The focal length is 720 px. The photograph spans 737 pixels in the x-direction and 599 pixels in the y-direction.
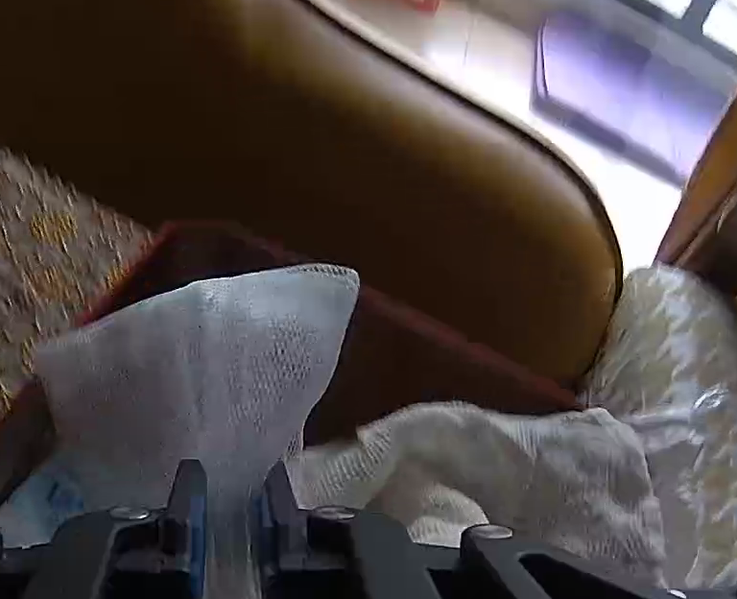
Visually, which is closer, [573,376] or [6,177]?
[6,177]

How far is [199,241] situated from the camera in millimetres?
216

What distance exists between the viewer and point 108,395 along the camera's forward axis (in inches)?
5.31

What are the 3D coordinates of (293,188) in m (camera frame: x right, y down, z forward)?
(-0.054, -0.080, 0.516)

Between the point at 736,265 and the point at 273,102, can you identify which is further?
the point at 736,265

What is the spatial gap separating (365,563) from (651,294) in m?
0.502

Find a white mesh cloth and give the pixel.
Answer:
(209, 358)

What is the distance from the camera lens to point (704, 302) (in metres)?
0.508

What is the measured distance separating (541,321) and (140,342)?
17.27 inches

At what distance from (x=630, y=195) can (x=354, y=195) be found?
1.267 meters

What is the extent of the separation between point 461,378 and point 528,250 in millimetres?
315

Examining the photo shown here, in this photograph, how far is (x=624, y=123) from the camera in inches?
68.45

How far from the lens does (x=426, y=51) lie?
66.94 inches

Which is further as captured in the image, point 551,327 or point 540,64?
point 540,64

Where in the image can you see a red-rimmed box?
(438, 328)

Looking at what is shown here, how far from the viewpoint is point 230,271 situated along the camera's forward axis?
0.222 m

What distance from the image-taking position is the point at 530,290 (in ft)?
1.735

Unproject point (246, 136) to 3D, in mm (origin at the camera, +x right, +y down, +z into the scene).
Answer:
(-86, -117, 501)

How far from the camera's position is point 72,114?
0.525m
